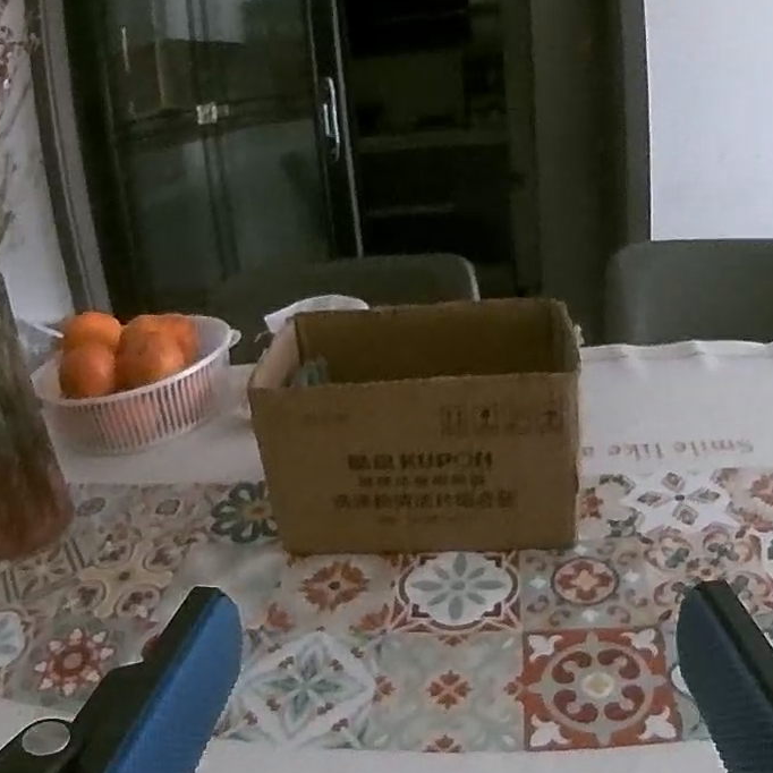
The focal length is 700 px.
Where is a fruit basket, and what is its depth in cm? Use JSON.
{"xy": [143, 399], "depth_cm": 69.3}
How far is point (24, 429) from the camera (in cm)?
54.6
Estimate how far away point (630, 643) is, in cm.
43.1
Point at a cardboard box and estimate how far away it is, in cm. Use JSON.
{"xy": [421, 419], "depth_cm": 47.5}
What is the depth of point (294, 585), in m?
0.510
